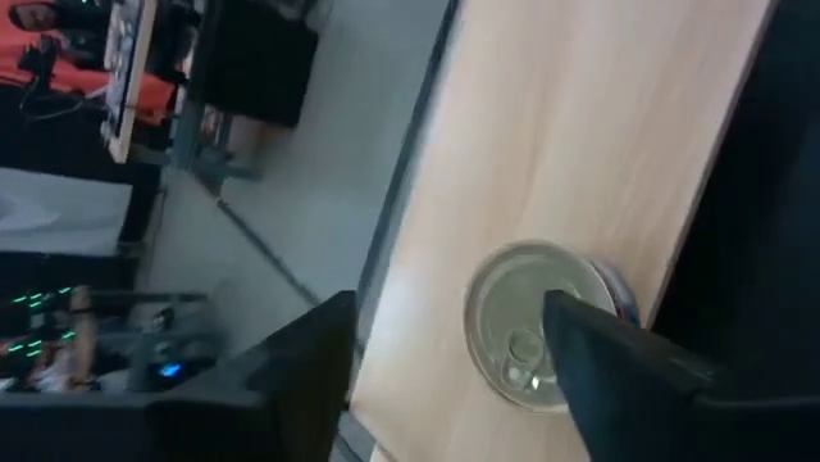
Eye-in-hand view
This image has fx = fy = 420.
[request] how far the can from gripper fingers
Measure in mm. Digits only.
[reply] 120
